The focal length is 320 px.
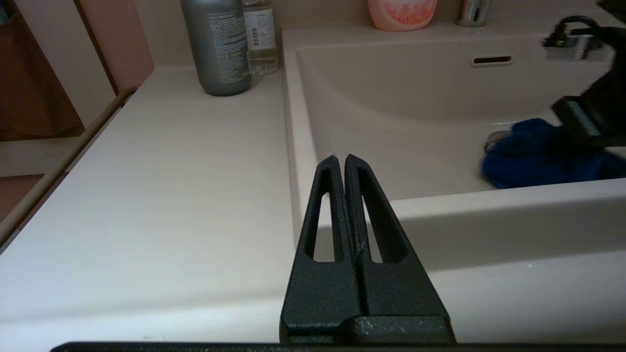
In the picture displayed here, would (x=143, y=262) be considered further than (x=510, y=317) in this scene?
Yes

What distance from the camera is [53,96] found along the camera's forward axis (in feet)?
1.76

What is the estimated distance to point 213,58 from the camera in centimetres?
39.8

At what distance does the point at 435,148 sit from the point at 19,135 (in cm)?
71.6

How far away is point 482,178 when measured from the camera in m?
0.39

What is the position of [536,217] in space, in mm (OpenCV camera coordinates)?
(138, 23, 192)

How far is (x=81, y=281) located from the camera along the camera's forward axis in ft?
0.71

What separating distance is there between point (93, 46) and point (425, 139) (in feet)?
1.78

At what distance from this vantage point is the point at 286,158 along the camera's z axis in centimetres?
32.3

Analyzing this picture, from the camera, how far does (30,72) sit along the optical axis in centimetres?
49.6

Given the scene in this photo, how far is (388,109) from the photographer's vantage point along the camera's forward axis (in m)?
0.47

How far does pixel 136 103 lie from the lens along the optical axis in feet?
1.39

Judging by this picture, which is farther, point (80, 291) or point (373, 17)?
point (373, 17)

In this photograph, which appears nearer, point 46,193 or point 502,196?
point 502,196

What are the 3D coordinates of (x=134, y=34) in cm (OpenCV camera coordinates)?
(-29.2, -23.8, 51.4)

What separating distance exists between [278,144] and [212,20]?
17.3cm

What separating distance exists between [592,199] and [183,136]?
363 mm

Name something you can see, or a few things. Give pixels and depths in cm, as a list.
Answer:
- counter (171, 186): 29.3 cm
